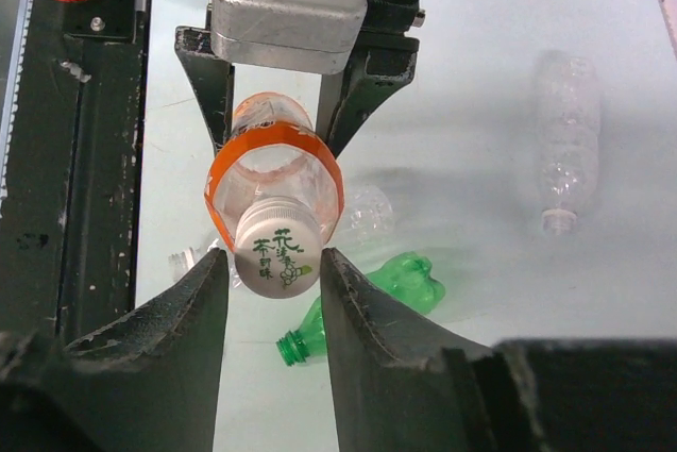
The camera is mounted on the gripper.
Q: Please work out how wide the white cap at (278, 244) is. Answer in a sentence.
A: The span of the white cap at (278, 244) from edge to edge is 1.1 in.
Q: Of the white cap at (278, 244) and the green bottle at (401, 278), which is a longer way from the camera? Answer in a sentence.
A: Looking at the white cap at (278, 244) and the green bottle at (401, 278), the one further back is the green bottle.
